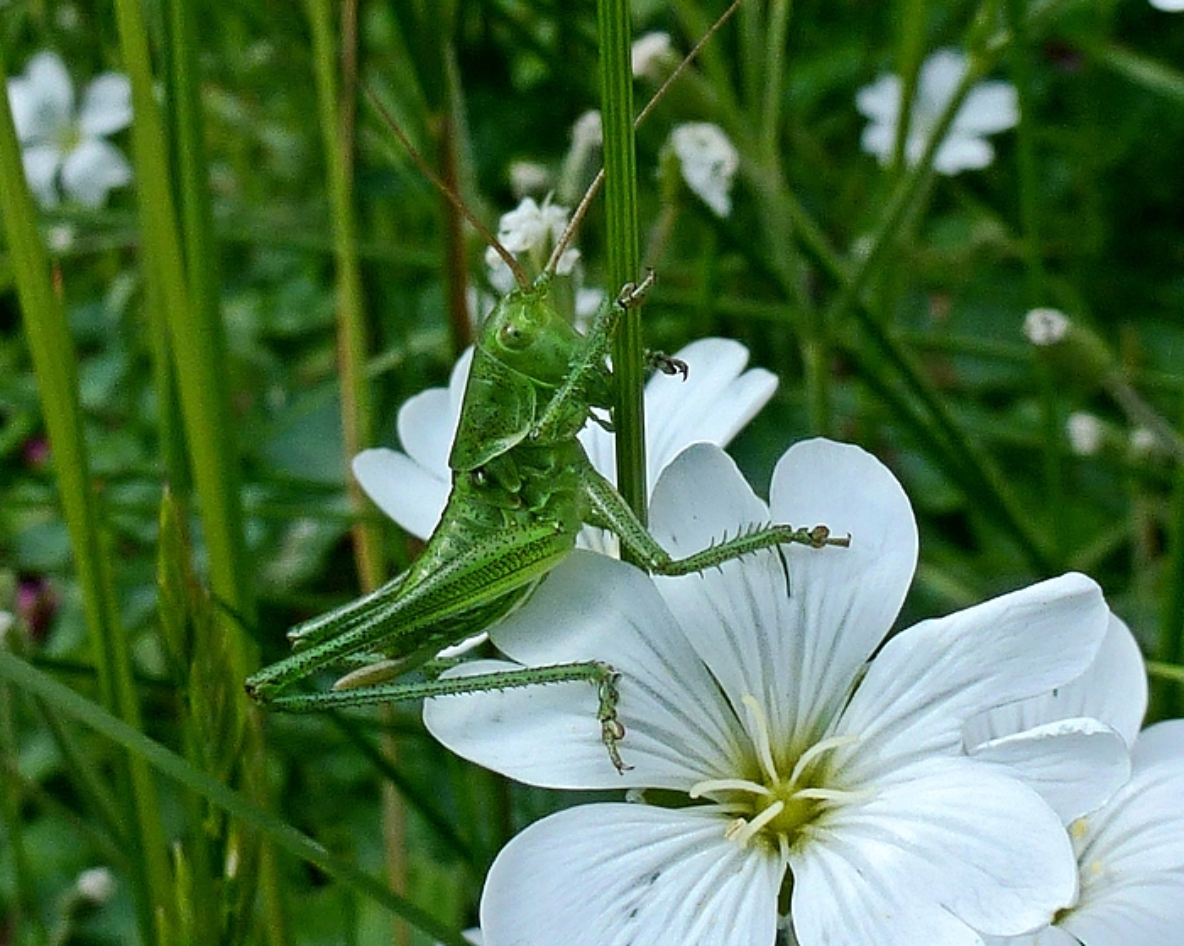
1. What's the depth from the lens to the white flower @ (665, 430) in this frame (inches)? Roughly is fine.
3
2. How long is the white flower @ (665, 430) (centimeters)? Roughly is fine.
2
